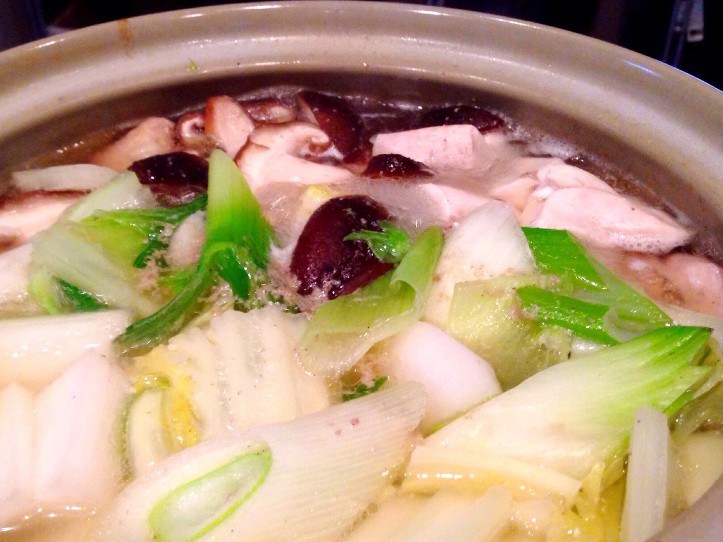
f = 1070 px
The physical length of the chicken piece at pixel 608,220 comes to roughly 4.9 centimeters.
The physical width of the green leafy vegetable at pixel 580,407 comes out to 3.0 centimeters.
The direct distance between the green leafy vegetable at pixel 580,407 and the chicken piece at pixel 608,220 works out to 8.2 centimeters.
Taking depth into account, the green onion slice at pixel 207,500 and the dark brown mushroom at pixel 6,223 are 12.7 centimeters apart.
